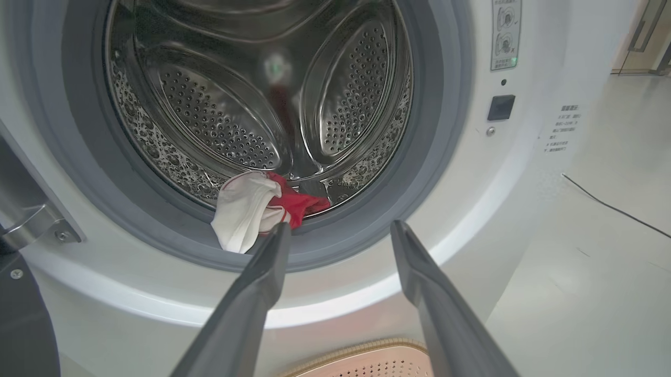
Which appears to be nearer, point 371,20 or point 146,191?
point 146,191

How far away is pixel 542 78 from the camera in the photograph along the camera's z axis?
7.41 inches

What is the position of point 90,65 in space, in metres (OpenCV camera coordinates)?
(-0.170, -0.082, 0.171)

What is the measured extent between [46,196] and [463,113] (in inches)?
12.52

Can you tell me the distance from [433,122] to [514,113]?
0.067m

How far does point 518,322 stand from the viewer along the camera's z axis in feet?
1.816

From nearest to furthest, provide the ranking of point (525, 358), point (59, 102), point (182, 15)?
point (59, 102) → point (182, 15) → point (525, 358)

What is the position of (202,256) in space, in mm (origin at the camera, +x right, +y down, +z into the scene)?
(-120, 67, 232)

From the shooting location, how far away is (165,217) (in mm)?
225

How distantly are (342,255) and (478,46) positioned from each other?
7.72 inches

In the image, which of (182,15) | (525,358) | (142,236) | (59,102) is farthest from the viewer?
(525,358)

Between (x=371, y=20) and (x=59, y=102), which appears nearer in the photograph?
(x=59, y=102)

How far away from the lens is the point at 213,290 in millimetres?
250

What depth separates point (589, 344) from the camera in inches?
20.76

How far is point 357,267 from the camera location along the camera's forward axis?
0.244m

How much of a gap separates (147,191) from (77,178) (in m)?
0.050

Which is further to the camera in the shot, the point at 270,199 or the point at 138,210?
the point at 270,199

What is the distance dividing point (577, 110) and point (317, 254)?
0.253 m

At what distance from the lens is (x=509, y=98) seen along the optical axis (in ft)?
0.653

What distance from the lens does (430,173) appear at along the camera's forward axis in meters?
0.222

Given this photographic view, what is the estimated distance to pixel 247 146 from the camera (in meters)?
0.478

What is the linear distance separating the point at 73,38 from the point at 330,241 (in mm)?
239

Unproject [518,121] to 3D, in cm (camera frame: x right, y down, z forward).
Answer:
(15.1, -5.0, 20.9)
